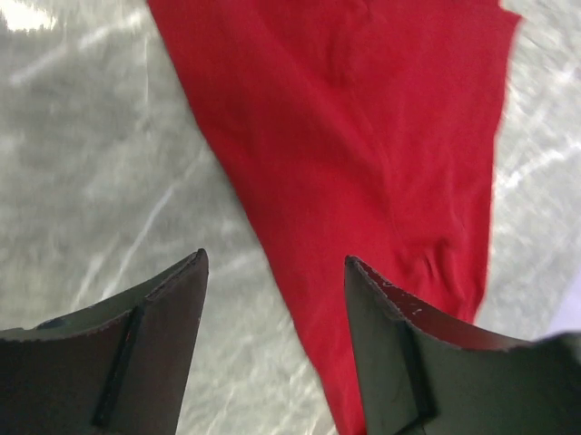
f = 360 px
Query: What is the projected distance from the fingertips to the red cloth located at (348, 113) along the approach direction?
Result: About 4.3 inches, forward only.
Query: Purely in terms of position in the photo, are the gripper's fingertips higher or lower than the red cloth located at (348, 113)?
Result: In the photo, the gripper's fingertips appear lower than the red cloth located at (348, 113).
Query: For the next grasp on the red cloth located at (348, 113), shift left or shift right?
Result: Right, no doubt.
